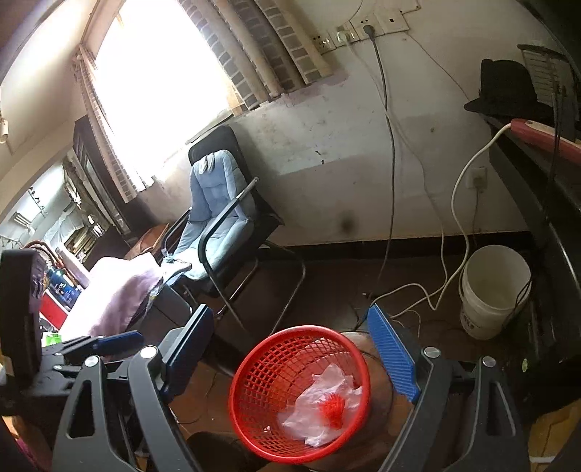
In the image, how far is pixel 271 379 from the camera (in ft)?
1.098

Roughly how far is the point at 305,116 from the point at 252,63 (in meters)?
0.314

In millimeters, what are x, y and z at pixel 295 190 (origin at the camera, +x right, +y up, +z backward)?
(14, 264, -1015)

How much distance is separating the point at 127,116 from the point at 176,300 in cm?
146.0

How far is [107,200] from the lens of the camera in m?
1.603

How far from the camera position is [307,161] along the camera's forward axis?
0.880m

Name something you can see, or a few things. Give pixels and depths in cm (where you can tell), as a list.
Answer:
- basket (291,332): 32.7 cm
- wrapper (320,399)

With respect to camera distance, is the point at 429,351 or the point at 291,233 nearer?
the point at 429,351

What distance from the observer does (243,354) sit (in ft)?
1.496

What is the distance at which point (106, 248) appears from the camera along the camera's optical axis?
5.196ft

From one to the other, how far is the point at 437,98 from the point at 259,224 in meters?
0.844

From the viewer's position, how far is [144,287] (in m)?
0.270

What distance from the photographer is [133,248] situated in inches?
58.53

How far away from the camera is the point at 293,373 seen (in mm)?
346

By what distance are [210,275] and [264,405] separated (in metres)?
0.540

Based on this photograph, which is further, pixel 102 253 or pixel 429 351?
pixel 102 253

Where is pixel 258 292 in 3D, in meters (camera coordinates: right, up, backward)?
(-0.207, -0.273, -1.324)

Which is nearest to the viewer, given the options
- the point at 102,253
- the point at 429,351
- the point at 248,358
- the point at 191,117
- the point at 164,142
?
the point at 429,351
